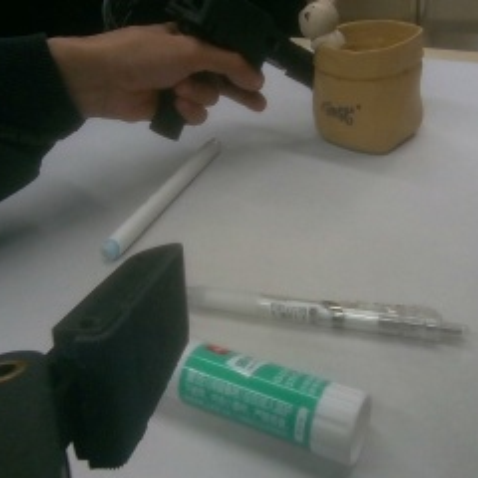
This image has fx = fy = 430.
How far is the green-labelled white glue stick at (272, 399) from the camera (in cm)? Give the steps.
Real span ≈ 2.3 cm
Opposite edges: (260, 431), (286, 368)
Apparent span = sqrt((286 - 260)^2 + (431 - 368)^2) = 68 px
Distance = focal length * real span / apparent span = 430 * 2.3 / 68 = 14.5 cm
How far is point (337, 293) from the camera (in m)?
0.222
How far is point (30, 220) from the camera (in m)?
0.324
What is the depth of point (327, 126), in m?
0.334
